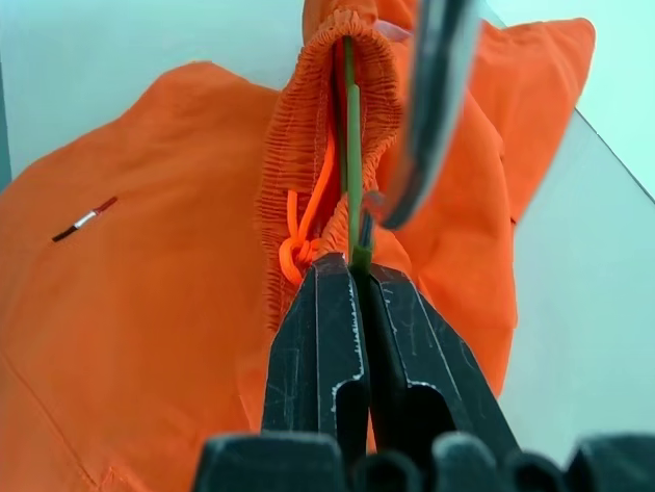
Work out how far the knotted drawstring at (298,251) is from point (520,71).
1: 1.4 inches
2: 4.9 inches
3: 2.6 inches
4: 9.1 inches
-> 4: 9.1 inches
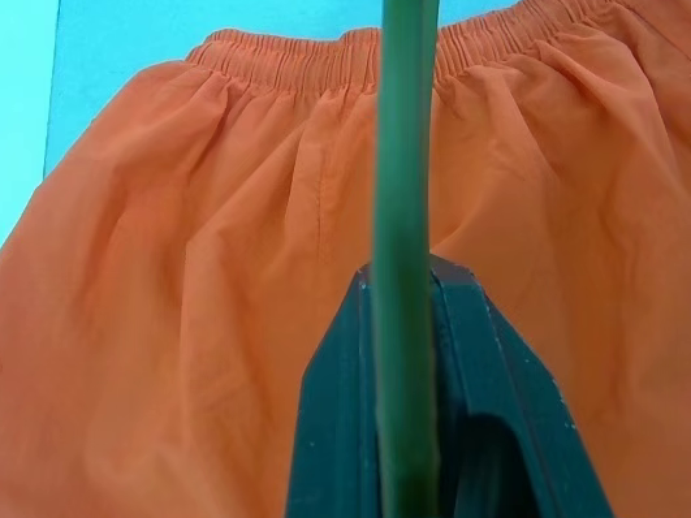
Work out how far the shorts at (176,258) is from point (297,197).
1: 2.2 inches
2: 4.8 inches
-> 1: 2.2 inches
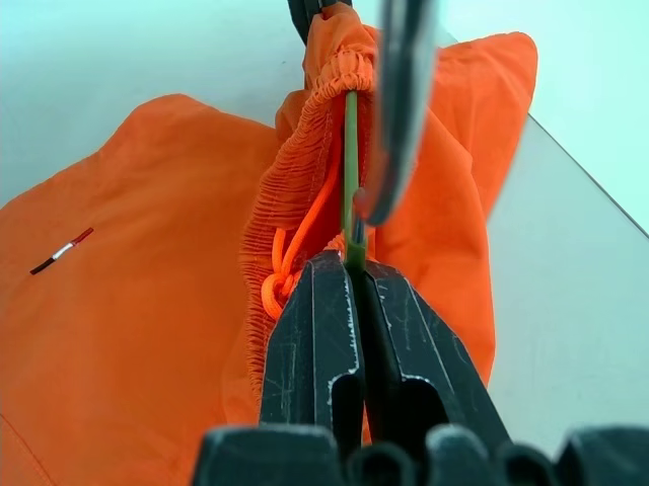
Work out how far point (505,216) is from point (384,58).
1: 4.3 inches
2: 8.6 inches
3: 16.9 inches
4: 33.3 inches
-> 2: 8.6 inches
